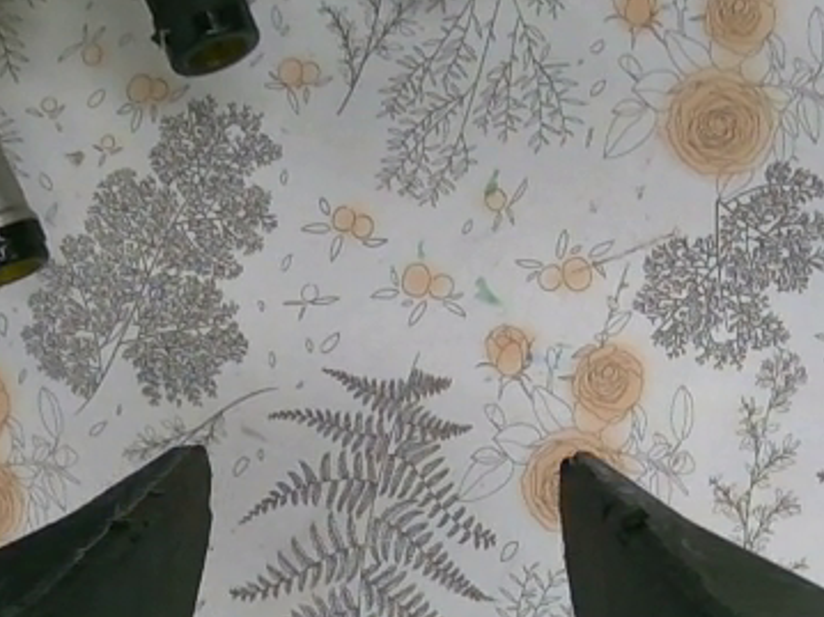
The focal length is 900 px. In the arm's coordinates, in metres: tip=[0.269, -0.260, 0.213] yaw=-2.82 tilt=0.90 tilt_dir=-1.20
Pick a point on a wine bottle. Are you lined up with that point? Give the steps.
Wine bottle: at (207, 28)
Going straight down, the gripper lands at: (420, 421)
Error right in the picture ≈ -0.060 m
Error up in the picture ≈ 0.119 m
Picture right, in the arm's axes = (cos(yaw), sin(yaw)) = (cos(-2.82), sin(-2.82)) = (-0.949, -0.316)
Picture up, in the arm's axes = (-sin(yaw), cos(yaw)) = (0.316, -0.949)
Move = error right × picture right + error up × picture up = -0.060 × (-0.949, -0.316) + 0.119 × (0.316, -0.949) = (0.095, -0.094) m
Goal = tip + move = (0.269, -0.260) + (0.095, -0.094) = (0.364, -0.354) m
Distance to move = √(0.095² + (-0.094)²) = 0.134 m
Lined up (within 0.02 m)? 0.134 ≥ 0.02, so no
